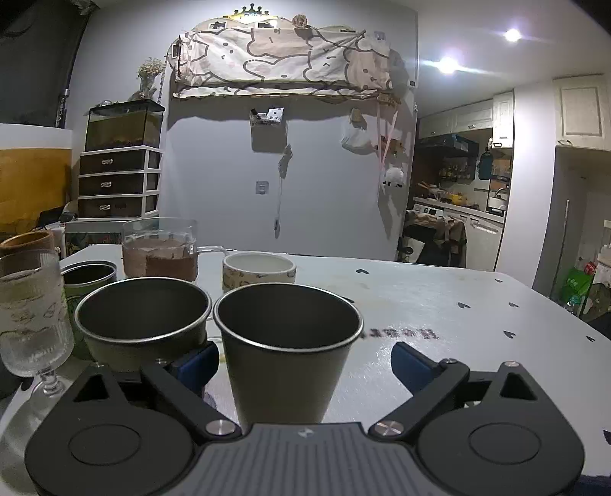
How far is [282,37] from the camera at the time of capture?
931mm

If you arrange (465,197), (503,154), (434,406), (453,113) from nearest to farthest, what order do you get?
1. (434,406)
2. (503,154)
3. (453,113)
4. (465,197)

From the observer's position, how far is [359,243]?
1.325 meters

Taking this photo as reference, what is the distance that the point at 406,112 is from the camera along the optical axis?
1.115 meters

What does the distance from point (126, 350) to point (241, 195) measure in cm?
117.5

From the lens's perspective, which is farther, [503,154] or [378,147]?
[503,154]

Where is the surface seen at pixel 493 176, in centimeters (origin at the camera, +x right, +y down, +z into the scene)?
(165.4, -89.9, 198.0)

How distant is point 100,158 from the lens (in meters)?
0.843

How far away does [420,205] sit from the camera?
10.185 feet

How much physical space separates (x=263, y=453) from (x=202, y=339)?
0.103 metres

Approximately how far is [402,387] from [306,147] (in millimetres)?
1131

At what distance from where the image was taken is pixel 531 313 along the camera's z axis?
464mm

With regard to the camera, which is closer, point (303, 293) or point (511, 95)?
point (303, 293)

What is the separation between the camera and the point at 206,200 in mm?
1186

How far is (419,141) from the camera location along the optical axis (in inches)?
124.06

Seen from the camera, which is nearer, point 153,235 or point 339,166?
point 153,235

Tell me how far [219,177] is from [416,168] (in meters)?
2.955

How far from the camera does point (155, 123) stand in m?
0.959

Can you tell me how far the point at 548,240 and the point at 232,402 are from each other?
2031 mm

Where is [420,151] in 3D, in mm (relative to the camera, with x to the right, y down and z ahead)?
(1494, -1648, 3201)

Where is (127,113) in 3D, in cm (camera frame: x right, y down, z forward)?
(-71.9, -67.3, 84.3)

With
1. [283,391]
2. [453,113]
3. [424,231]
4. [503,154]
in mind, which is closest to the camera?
[283,391]

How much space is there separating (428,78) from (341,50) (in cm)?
142.3
